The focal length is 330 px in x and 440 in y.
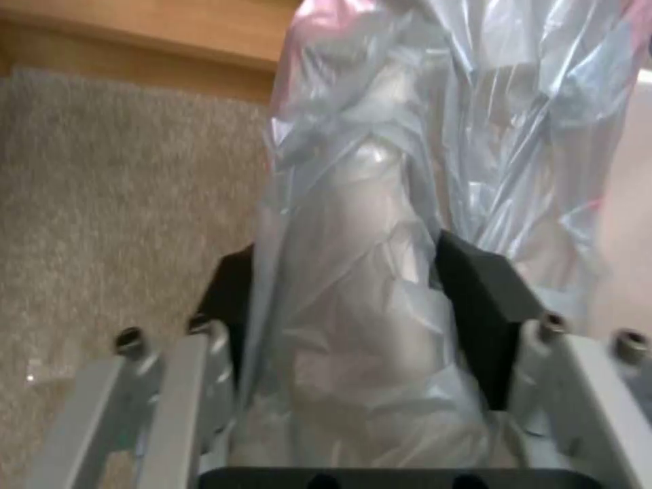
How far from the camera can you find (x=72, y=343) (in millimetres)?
306

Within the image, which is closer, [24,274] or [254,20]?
[24,274]

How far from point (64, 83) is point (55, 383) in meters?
0.24

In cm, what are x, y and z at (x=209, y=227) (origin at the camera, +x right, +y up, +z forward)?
(-13.2, 1.5, 37.6)

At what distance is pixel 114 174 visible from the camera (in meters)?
0.36

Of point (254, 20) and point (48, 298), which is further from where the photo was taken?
point (254, 20)

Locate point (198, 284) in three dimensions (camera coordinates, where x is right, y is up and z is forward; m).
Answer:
(-0.137, -0.032, 0.357)

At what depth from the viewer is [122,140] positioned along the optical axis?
367 mm

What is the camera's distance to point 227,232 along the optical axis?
0.38 meters

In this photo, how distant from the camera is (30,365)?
0.29 m

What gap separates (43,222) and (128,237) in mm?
74

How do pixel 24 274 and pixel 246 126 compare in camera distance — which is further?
pixel 246 126

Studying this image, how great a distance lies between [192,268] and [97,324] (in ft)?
0.31

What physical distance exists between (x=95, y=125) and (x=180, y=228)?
125 millimetres

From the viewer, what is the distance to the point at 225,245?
0.38m

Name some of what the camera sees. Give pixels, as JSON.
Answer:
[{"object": "garbage bag", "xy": [380, 257]}]

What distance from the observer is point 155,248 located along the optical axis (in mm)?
351

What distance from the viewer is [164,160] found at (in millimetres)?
376
